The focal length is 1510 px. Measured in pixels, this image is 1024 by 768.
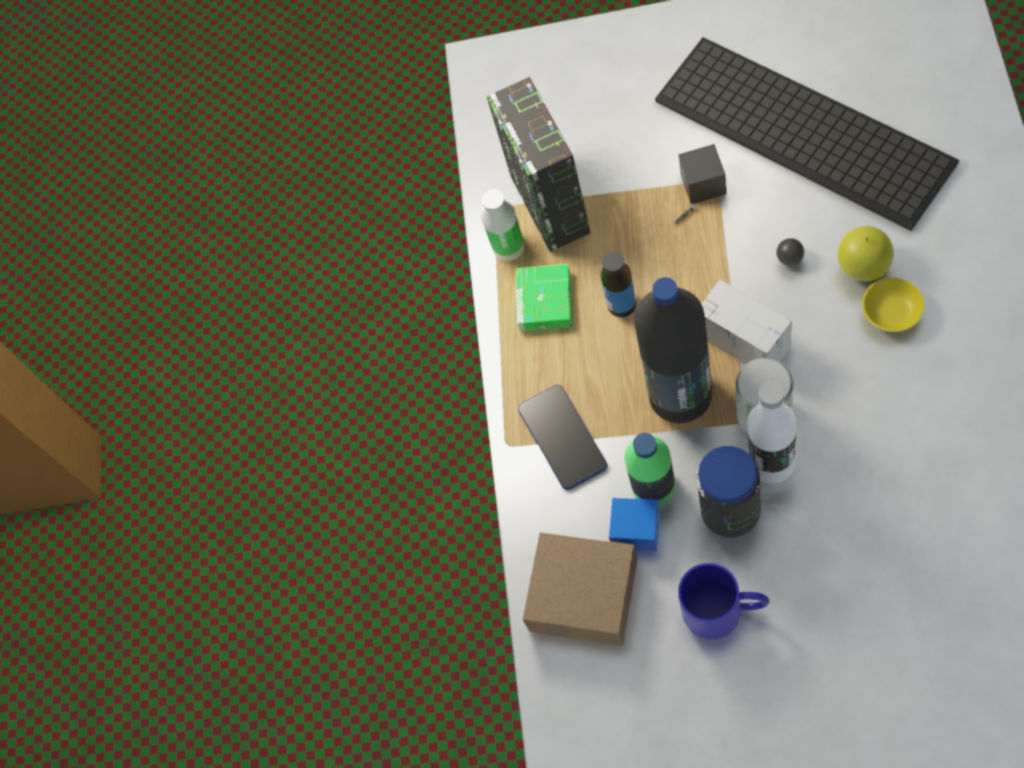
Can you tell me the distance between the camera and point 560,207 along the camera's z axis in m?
2.104

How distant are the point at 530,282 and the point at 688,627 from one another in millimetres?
545

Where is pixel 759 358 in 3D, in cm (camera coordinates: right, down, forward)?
(32.2, -3.3, 195.6)

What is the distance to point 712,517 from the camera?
191.9cm

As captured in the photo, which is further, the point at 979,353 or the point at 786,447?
the point at 979,353

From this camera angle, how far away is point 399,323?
3.048 metres

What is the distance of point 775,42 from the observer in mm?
2282

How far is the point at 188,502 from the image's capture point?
2958mm

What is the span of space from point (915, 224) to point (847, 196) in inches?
4.07

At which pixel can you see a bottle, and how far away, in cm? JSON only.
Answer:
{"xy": [501, 226], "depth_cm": 211.4}

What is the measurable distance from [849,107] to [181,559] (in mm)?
1529

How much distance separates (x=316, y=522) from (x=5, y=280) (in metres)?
0.936

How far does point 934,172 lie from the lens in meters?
2.128

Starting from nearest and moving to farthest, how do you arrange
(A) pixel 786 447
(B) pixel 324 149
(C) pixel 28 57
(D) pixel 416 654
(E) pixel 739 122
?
(A) pixel 786 447 → (E) pixel 739 122 → (D) pixel 416 654 → (B) pixel 324 149 → (C) pixel 28 57

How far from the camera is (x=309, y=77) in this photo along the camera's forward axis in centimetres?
334.2

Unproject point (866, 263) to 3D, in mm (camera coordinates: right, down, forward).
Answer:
(480, -163, 2040)

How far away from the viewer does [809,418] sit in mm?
2025

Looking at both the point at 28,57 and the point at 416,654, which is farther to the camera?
the point at 28,57

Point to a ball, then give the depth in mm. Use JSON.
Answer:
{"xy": [790, 252], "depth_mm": 2090}
